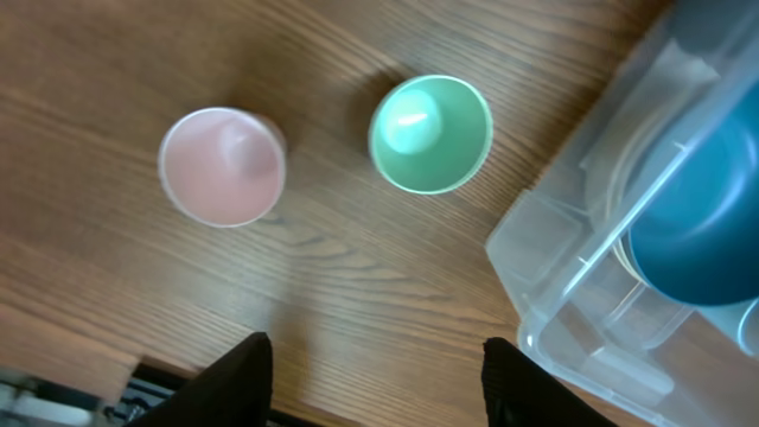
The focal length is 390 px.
Query: Estimate the straight-line distance from the gripper tips to the green cup at column 431, row 131. (Unit: centimetres) Tell me briefly.
Result: About 25.1 centimetres straight-line.
Query: closer to the fingers: the container at column 565, row 230 or the large blue bowl at column 694, row 233
Tell me briefly.
Result: Should be the container.
